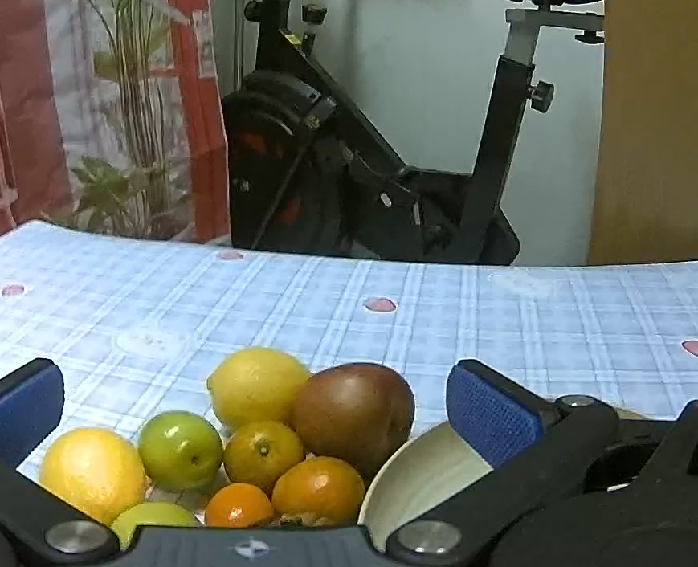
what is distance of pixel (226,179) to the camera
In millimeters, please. Roughly 1339 millimeters.
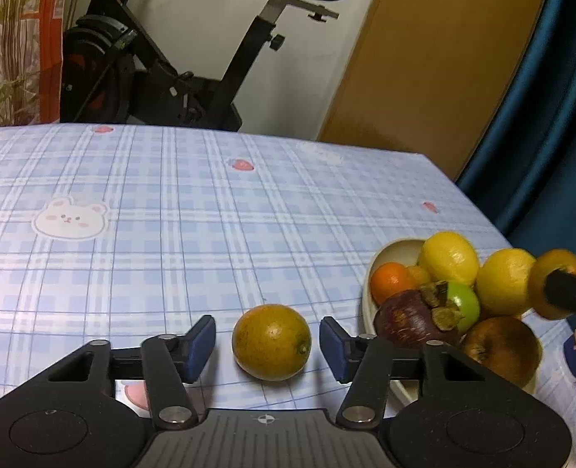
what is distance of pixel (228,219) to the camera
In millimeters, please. Roughly 224 millimeters.
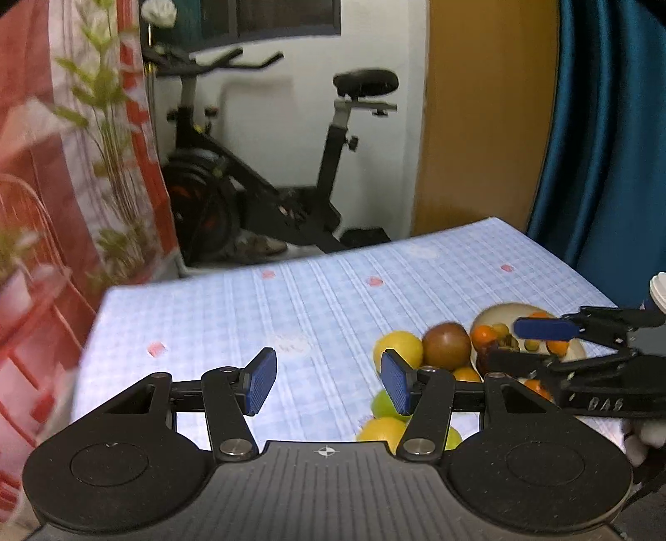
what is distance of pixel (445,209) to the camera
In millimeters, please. Roughly 714 millimeters.
